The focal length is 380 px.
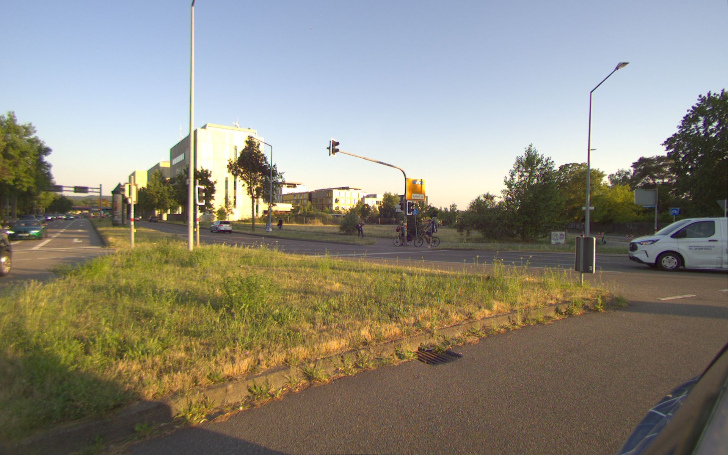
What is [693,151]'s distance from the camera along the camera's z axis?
53.8 meters

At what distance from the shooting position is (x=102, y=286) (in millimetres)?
6916

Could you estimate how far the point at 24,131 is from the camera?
47.5 metres

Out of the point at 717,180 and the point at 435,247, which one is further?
the point at 717,180

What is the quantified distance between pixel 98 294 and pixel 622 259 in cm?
1985

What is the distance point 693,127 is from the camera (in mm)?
51736

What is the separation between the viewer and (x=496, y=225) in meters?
32.2

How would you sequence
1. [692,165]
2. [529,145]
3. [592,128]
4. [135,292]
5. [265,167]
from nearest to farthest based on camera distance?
[135,292]
[592,128]
[529,145]
[265,167]
[692,165]

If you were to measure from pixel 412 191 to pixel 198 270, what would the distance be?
19050 mm

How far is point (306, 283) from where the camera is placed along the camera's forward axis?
25.4 feet

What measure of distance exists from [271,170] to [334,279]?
126 feet

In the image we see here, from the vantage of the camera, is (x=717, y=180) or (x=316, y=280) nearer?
(x=316, y=280)

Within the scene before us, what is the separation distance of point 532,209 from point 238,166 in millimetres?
30872

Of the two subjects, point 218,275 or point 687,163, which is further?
point 687,163

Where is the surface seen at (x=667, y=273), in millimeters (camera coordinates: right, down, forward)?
(9718, 1534, 11862)

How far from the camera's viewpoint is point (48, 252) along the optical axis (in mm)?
16709

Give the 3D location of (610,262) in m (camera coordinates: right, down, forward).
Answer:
(10.51, 1.56, 15.73)

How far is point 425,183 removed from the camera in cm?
2713

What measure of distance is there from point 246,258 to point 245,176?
3641cm

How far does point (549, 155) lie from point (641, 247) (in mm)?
18059

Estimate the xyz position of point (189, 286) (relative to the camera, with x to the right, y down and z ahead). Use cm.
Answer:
(-326, 117, 720)

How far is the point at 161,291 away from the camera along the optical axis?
654 centimetres

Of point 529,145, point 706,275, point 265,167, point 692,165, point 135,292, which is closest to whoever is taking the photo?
point 135,292
